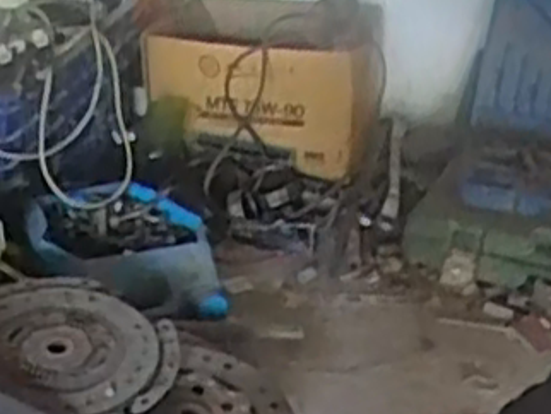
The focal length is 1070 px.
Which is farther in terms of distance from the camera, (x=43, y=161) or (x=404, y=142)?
(x=404, y=142)

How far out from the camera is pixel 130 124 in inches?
70.35

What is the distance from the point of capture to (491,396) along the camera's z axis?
138.0 cm

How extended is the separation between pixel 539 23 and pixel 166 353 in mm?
1006

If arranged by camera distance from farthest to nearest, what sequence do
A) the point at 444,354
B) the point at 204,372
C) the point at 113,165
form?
the point at 113,165 → the point at 444,354 → the point at 204,372

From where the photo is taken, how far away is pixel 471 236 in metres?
1.565

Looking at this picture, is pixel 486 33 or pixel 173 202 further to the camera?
pixel 486 33

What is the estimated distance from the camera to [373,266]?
1.603m

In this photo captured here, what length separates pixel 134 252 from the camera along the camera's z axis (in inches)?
54.44

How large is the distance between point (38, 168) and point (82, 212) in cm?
8.9

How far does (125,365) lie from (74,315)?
10.6cm

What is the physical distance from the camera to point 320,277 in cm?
157.1

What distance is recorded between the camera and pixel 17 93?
1396mm

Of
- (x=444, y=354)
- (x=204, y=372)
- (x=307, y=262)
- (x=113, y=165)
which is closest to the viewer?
(x=204, y=372)

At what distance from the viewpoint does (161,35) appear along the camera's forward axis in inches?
70.72

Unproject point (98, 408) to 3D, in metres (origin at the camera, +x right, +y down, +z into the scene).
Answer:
(-0.172, 0.195, 1.047)

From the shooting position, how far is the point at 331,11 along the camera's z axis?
1.534 metres

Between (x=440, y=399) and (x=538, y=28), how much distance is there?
770mm

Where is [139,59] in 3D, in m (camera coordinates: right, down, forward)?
(-0.226, -0.246, 1.783)

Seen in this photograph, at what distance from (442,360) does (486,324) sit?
123 millimetres

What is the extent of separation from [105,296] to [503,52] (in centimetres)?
91.7

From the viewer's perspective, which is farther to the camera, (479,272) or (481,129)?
(481,129)

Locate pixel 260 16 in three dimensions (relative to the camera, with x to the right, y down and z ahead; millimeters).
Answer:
(-27, -355, 1987)
